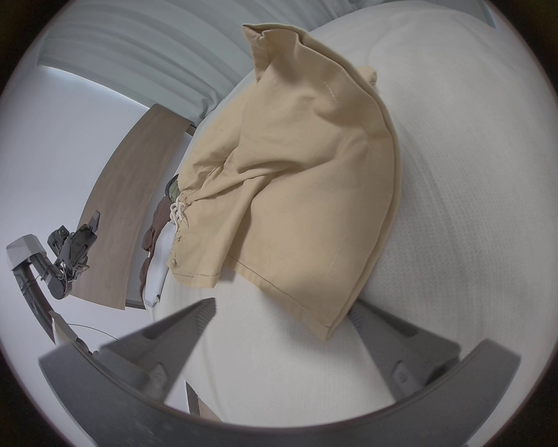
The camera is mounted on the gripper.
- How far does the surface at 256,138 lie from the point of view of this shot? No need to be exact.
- 12 cm from the camera.
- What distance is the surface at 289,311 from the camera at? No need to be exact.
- Its depth is about 10 cm.
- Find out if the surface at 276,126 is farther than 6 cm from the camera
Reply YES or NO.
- YES
